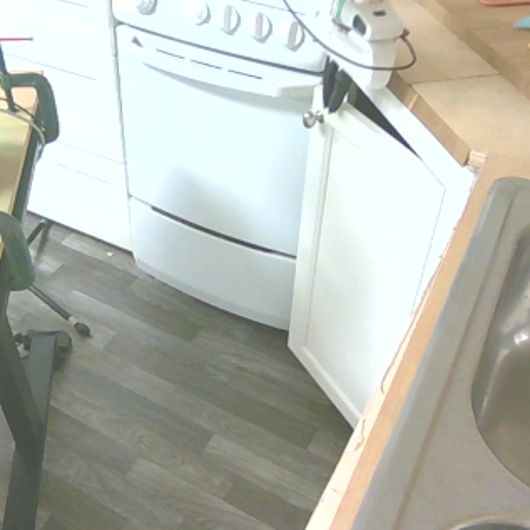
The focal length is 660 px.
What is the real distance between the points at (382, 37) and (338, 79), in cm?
13.2
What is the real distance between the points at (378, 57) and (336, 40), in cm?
9.9
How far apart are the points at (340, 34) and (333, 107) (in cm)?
13.2
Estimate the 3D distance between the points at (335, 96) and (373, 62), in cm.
13.6
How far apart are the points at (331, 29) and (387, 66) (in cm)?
12.4
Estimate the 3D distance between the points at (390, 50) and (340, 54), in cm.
9.3
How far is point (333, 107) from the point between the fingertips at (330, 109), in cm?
1.5
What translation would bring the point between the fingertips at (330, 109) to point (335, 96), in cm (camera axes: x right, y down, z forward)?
0.4, -1.7, -3.8
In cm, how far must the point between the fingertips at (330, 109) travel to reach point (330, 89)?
4.5
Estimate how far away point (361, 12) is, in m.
0.948
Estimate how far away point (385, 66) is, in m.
0.967
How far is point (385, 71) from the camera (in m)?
0.972
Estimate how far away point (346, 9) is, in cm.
95.5
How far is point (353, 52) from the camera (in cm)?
99.7
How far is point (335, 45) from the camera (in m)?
1.035
